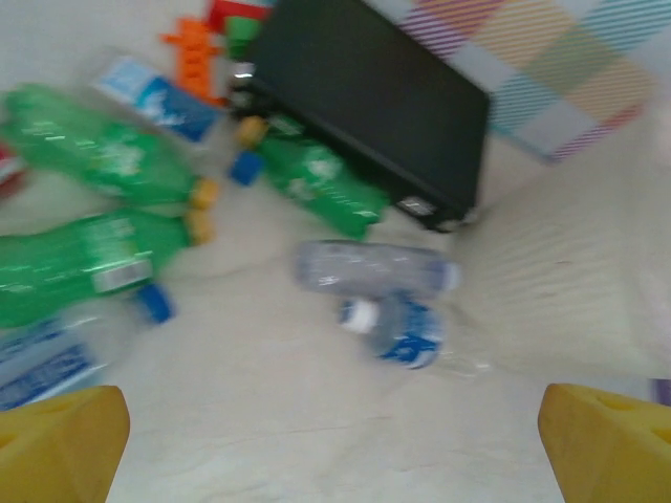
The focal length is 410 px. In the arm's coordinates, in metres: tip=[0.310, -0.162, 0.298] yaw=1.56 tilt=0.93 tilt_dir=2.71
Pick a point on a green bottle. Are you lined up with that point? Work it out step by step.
Green bottle: pixel (101, 254)
Going straight down, the gripper lands at: (162, 411)
Gap right in the image ≈ -0.060 m
Gap up in the image ≈ 0.101 m
Image right, in the arm's axes = (cos(yaw), sin(yaw)) = (cos(1.56), sin(1.56)) = (0.011, 1.000)
Image up, in the arm's axes = (-sin(yaw), cos(yaw)) = (-1.000, 0.011)
Move = gap right × image right + gap up × image up = -0.060 × (0.011, 1.000) + 0.101 × (-1.000, 0.011) = (-0.102, -0.059) m
New position = tip + move = (0.310, -0.162) + (-0.102, -0.059) = (0.208, -0.221) m
Length of the move = √((-0.102)² + (-0.059)²) = 0.118 m
Lined up (within 0.02 m)? 0.118 ≥ 0.02, so no
